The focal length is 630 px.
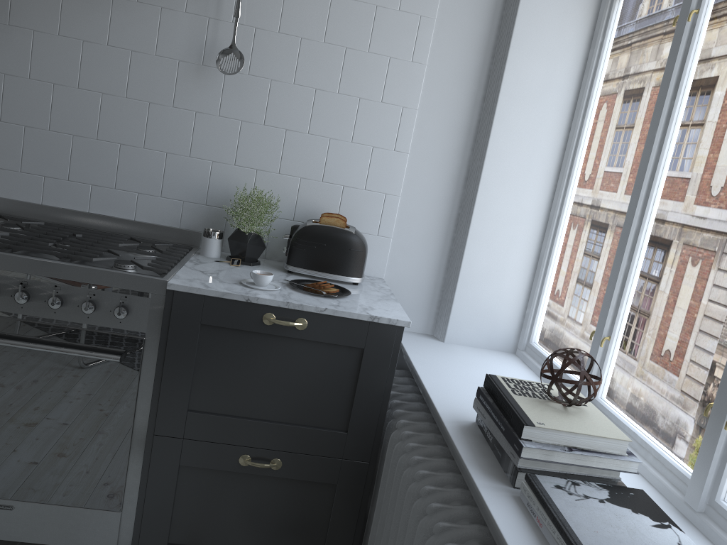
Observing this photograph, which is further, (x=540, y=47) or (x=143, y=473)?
(x=540, y=47)

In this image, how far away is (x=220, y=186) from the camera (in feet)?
7.79

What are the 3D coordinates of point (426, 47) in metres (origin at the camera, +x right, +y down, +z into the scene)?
(0.23, -0.84, 2.35)

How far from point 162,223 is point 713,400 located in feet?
6.19

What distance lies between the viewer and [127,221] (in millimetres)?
2354

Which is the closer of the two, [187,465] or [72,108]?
[187,465]

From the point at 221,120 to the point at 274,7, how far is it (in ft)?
1.47

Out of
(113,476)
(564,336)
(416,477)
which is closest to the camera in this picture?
(416,477)

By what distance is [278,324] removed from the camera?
1871 mm

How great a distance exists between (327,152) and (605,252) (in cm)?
106

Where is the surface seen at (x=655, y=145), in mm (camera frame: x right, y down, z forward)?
(838, -363, 1805)

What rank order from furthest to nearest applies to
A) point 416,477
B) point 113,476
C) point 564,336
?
1. point 564,336
2. point 113,476
3. point 416,477

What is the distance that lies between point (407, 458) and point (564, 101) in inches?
56.9

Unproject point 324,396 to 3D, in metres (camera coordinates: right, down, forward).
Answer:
(-0.12, 0.38, 1.94)

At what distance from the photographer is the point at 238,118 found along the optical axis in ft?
7.66

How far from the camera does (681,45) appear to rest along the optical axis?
5.77 ft

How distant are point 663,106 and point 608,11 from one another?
67 centimetres

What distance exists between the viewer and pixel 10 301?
179 cm

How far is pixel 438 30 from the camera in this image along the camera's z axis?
7.70 feet

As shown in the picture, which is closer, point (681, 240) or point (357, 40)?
point (681, 240)

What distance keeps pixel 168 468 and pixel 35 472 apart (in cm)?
39

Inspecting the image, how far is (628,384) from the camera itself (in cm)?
180

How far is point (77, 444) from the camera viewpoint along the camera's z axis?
1.89 metres
